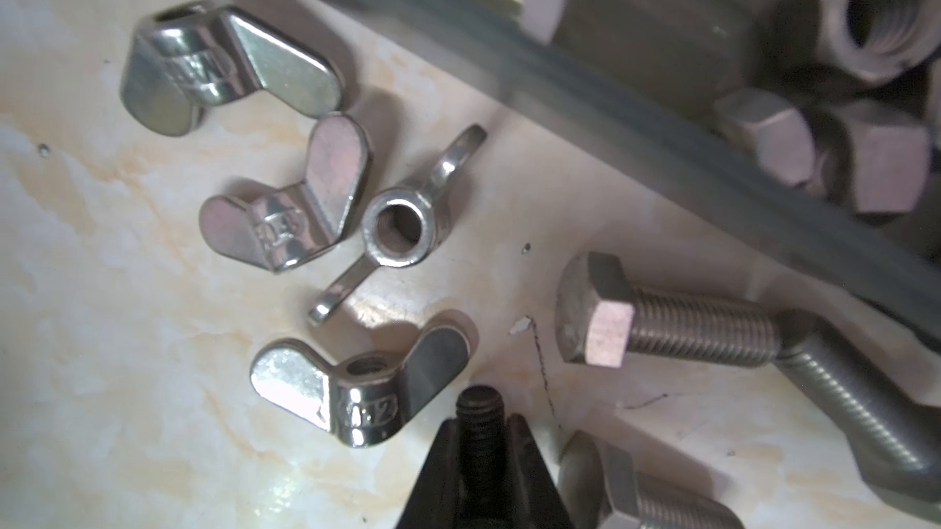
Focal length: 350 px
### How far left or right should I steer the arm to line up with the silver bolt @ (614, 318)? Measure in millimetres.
Right by 26 millimetres

